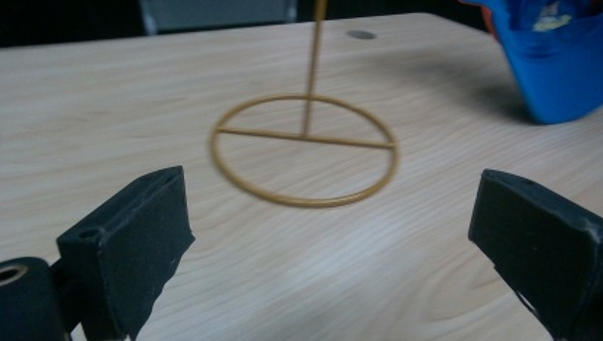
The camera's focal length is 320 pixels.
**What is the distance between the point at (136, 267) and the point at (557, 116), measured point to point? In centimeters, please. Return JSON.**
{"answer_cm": 41.3}

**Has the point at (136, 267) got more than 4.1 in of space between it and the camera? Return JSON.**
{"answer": false}

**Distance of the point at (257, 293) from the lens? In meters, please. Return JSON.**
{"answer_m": 0.164}

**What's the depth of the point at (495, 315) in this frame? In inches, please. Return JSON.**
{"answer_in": 6.5}

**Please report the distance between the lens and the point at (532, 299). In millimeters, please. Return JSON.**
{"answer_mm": 74}

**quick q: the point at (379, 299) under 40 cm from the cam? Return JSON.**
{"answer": true}

